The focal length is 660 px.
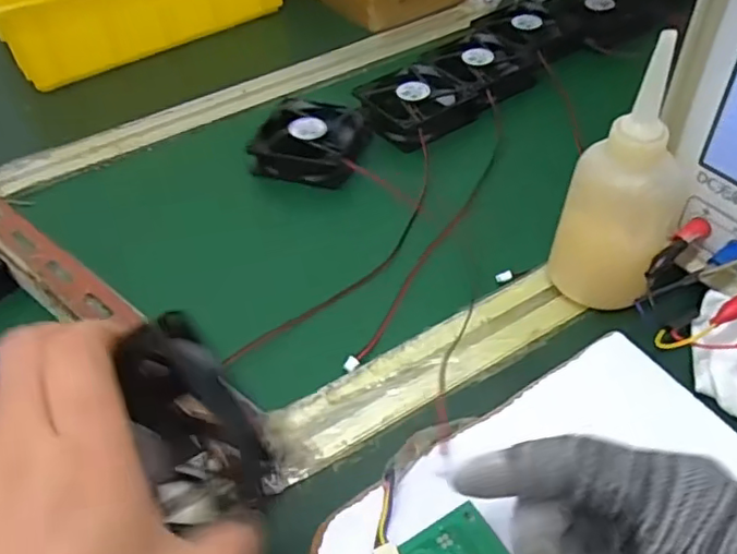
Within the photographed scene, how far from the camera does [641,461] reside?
0.759 feet

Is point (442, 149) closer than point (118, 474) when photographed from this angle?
No

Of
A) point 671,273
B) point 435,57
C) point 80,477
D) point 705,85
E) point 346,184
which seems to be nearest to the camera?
point 80,477

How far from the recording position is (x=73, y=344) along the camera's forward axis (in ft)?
0.73

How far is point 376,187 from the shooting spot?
50.8 centimetres

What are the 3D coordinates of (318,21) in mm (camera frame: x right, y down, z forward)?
(-58, -300, 769)

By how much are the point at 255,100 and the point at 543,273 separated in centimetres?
31.7

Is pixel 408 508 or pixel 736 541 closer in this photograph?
pixel 736 541

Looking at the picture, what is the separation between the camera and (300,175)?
1.716 ft

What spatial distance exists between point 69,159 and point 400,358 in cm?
34.4

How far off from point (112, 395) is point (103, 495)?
0.03 meters

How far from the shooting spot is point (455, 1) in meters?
0.70

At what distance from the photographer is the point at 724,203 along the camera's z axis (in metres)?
0.37

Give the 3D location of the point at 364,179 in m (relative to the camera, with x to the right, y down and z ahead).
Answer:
(-0.003, -0.076, 0.510)

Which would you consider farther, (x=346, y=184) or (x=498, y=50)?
(x=498, y=50)

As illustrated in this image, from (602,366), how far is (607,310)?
5.2 cm

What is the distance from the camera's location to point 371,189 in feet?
1.68

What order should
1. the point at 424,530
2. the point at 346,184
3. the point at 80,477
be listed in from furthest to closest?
the point at 346,184 > the point at 424,530 > the point at 80,477

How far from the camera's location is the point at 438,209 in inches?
19.19

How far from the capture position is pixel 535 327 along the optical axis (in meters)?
0.41

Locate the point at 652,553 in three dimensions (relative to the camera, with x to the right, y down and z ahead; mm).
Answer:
(97, 94, 224)

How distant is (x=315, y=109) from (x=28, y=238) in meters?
0.24

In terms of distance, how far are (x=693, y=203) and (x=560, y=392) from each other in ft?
0.48
